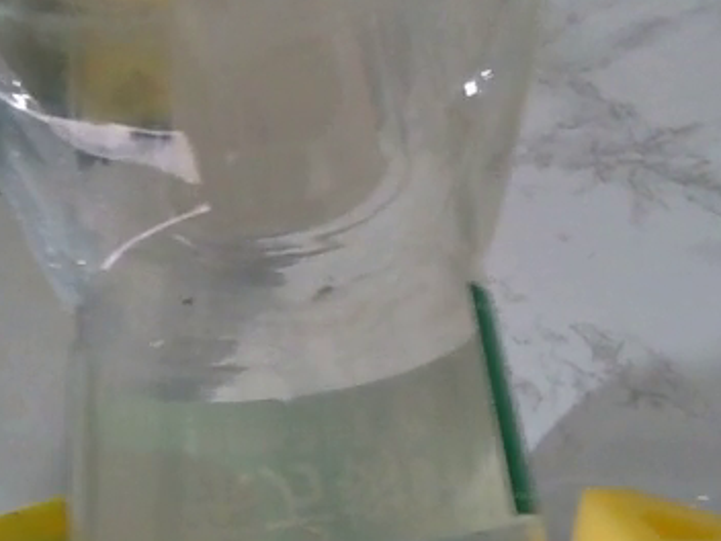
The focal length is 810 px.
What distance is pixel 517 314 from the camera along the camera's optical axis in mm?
560

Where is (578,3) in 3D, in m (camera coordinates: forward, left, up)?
(0.646, -0.179, 0.220)

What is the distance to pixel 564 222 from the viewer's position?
0.568 meters

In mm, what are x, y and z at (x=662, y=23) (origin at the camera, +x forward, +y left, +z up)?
(586, -225, 184)

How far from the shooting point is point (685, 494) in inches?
17.56

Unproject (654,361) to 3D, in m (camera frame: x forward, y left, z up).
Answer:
(0.486, -0.176, -0.054)

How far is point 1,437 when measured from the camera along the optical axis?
0.699 m

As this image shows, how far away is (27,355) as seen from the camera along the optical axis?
2.250 feet

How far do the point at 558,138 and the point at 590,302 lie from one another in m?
0.140

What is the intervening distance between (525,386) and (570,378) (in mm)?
31

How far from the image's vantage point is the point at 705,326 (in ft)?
1.559

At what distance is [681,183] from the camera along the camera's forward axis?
0.523 metres

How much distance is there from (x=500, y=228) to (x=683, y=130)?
14.4 centimetres

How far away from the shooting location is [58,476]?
744 mm

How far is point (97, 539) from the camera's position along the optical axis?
0.248 feet
